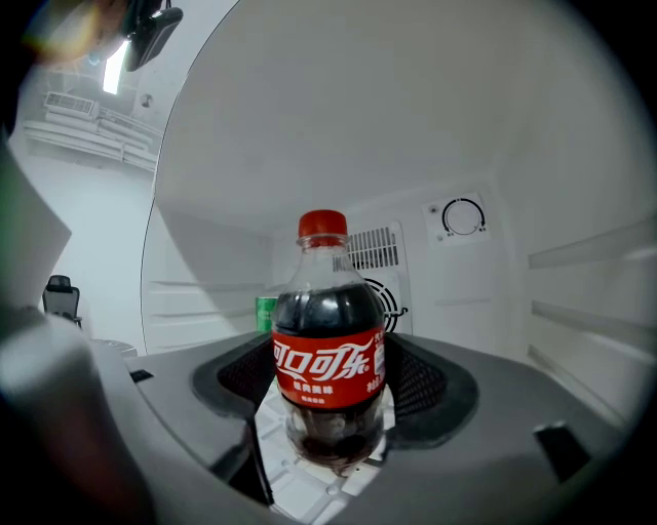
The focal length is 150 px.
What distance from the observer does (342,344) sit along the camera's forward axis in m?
0.05

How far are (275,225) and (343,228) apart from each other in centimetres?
15.8

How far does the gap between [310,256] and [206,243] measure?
18.6cm

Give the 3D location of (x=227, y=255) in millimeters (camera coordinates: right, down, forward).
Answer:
(-155, -3, 210)

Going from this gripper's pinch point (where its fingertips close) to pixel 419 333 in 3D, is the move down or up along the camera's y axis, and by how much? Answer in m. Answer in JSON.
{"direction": "down", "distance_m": 0.029}

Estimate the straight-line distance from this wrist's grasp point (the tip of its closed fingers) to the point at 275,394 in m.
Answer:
0.12

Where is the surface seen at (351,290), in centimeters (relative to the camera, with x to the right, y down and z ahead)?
(0.9, 1.4, 6.4)

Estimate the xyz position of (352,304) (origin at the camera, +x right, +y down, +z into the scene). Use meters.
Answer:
(0.009, 0.018, 0.060)

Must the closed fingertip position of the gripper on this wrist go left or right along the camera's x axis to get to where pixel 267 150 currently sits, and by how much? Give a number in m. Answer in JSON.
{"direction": "left", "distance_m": 0.040}

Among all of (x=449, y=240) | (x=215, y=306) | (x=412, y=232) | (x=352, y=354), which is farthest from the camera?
(x=215, y=306)

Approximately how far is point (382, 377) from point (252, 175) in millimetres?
176

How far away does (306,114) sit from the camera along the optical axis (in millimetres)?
75

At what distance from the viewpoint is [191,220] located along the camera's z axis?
0.17 m

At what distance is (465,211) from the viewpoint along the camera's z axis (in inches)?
5.13

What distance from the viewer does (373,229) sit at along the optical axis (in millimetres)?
188

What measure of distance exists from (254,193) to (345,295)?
0.491 ft

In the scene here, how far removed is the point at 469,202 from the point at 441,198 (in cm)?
3.1

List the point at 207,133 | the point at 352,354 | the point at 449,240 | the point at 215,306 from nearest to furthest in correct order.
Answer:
the point at 352,354, the point at 207,133, the point at 449,240, the point at 215,306

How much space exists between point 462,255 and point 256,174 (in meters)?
0.22

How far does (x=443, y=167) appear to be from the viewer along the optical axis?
11.3 cm

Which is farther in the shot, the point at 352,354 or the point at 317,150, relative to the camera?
the point at 317,150

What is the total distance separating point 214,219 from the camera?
18.5cm

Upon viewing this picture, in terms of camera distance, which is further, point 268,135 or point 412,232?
point 412,232

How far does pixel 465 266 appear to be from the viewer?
0.13 metres

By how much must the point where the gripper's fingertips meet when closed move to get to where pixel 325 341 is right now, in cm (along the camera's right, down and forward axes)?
(0.6, -2.2, -5.4)

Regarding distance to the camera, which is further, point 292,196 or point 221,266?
point 221,266

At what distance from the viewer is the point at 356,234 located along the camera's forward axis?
19.9 cm
